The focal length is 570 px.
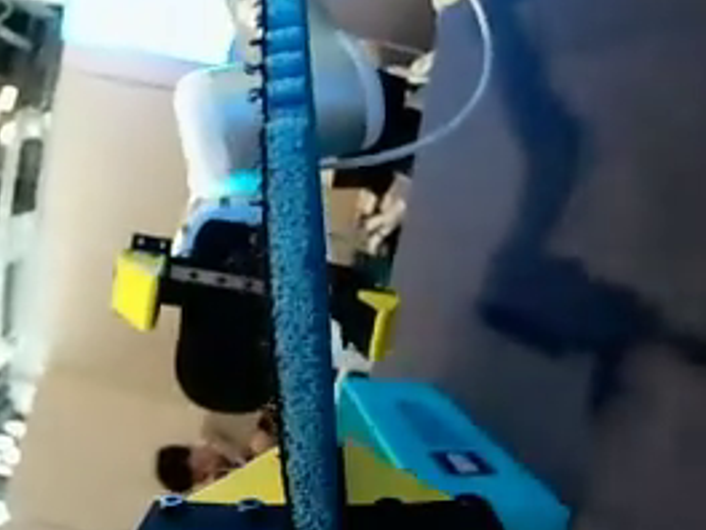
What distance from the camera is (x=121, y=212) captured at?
2310 mm

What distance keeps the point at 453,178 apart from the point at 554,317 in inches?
14.56

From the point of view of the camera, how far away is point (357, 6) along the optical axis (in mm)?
2059

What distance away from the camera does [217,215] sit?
1.063ft

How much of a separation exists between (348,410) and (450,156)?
0.424m

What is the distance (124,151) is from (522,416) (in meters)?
2.107

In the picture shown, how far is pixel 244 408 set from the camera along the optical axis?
325 mm

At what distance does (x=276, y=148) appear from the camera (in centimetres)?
8.0

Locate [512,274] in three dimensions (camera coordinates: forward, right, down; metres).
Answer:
(0.649, 0.187, 0.013)

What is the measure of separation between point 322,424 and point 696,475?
37.8 centimetres

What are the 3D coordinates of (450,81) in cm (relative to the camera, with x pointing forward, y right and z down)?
(92.7, 17.0, -31.2)

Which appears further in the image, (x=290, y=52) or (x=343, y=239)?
(x=343, y=239)

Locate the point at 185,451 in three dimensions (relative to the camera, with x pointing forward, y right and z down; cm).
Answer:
(224.2, -69.8, 79.8)

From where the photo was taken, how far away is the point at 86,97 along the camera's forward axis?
2109 millimetres

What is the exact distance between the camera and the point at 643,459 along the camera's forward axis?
0.388 m

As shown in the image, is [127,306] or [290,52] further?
[127,306]

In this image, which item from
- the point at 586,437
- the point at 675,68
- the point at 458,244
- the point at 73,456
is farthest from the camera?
the point at 73,456

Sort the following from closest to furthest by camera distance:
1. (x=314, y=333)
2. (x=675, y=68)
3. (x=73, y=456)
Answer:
(x=314, y=333)
(x=675, y=68)
(x=73, y=456)

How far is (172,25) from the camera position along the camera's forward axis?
71.06 inches

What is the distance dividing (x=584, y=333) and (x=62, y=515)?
238.8 cm

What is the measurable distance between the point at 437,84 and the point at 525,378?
2.006 feet

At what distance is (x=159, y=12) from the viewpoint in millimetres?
1766

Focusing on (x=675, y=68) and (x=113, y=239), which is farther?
(x=113, y=239)
